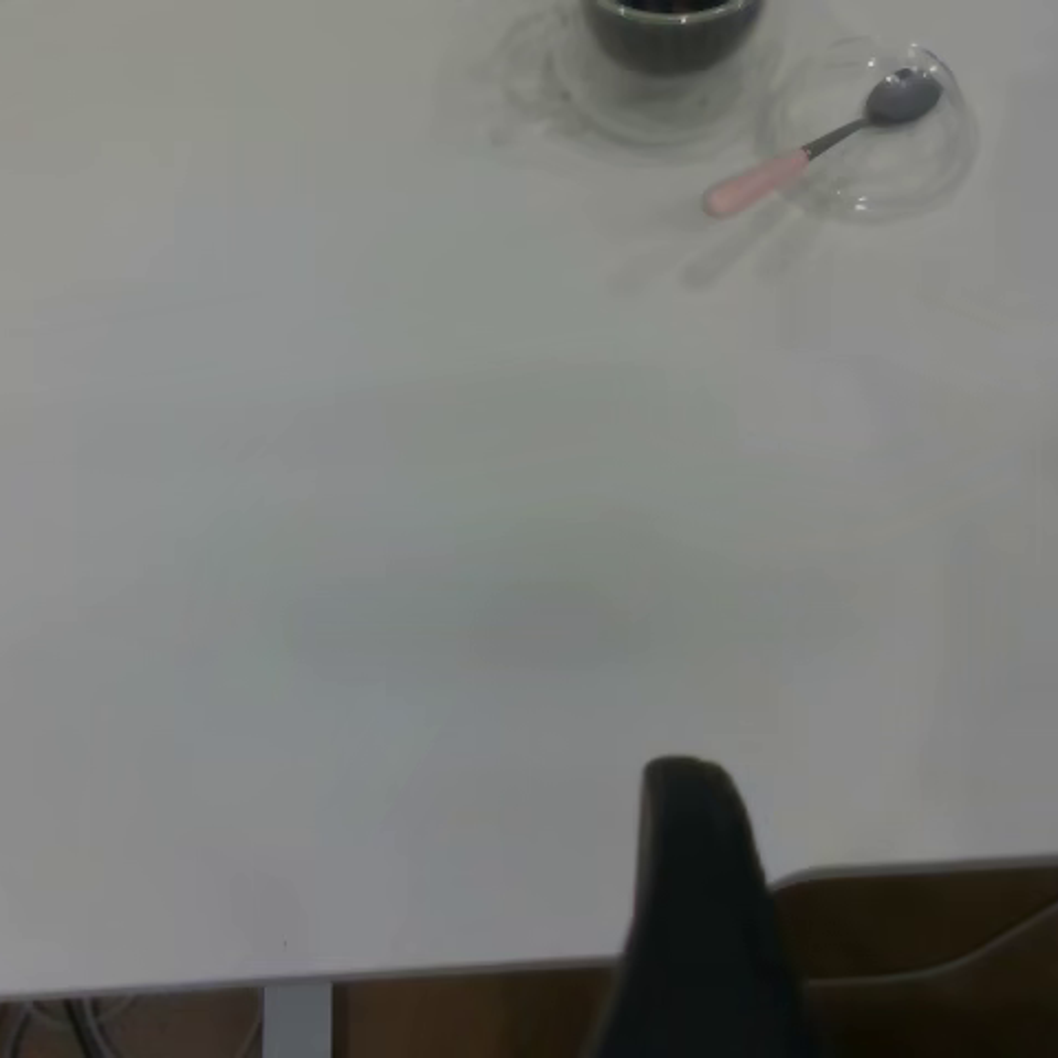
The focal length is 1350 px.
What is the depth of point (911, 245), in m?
0.56
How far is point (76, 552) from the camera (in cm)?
52.8
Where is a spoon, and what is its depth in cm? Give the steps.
Pixel: (904, 98)
Edges: (709, 214), (932, 80)
Apparent span = sqrt((932 - 709)^2 + (214 - 80)^2) = 260 px
Actual span ≈ 11.4 cm
Distance = focal length * actual span / apparent span = 1350 * 11.4 / 260 = 59.2 cm
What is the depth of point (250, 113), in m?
0.62
